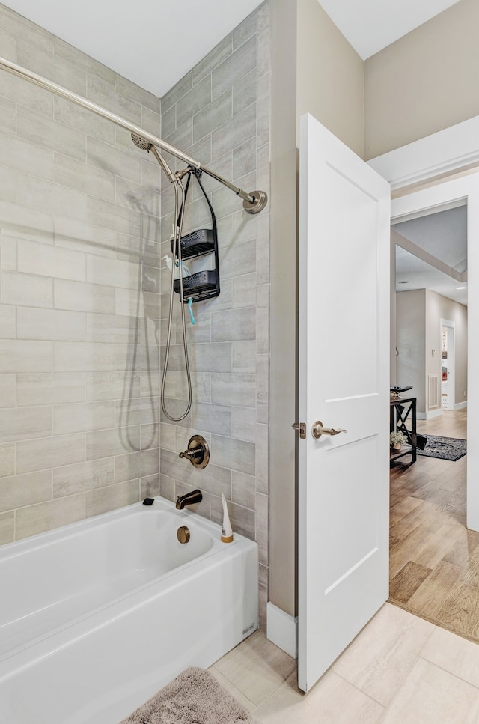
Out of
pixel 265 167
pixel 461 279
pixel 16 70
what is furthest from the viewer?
pixel 461 279

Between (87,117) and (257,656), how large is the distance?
2588 millimetres

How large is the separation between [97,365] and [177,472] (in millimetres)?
728

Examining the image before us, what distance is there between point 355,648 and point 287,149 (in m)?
2.06

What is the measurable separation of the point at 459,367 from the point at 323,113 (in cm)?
852

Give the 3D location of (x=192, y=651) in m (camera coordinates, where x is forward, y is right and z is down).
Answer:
(1.38, -0.17, 1.05)

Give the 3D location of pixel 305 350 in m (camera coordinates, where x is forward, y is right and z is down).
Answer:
(1.32, 0.23, -0.04)

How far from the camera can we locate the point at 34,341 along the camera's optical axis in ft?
5.76

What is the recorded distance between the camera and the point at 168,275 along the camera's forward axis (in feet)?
7.34

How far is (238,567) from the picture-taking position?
5.12 feet

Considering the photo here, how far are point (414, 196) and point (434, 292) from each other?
19.8 feet

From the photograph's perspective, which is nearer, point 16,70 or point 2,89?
point 16,70

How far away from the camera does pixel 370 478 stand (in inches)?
67.1

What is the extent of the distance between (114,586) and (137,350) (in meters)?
1.20

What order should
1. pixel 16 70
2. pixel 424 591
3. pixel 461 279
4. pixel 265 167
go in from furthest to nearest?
pixel 461 279 > pixel 424 591 > pixel 265 167 > pixel 16 70

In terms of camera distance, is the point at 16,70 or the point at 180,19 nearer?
the point at 16,70

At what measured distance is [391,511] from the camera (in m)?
3.05

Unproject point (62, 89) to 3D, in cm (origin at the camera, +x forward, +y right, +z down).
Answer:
(119, -55, -85)

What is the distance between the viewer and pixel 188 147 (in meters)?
2.07

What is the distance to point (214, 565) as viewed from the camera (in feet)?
4.83

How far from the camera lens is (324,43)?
1667 mm

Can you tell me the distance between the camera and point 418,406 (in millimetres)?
7555

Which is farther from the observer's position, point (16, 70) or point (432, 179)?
point (432, 179)
